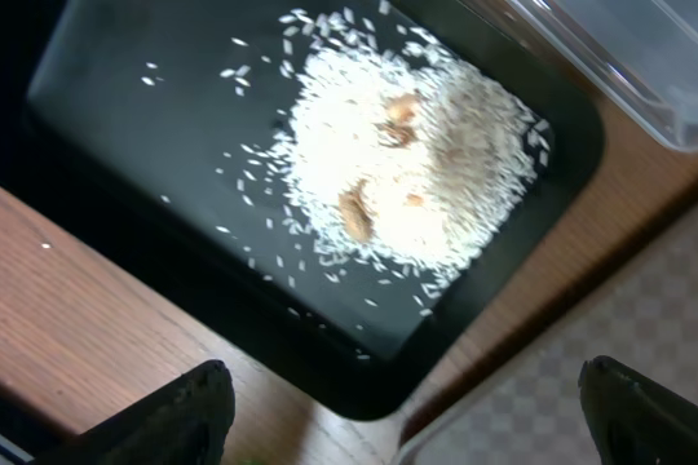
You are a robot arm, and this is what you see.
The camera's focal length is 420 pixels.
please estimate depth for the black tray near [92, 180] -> 23.6 centimetres
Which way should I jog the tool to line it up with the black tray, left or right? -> left
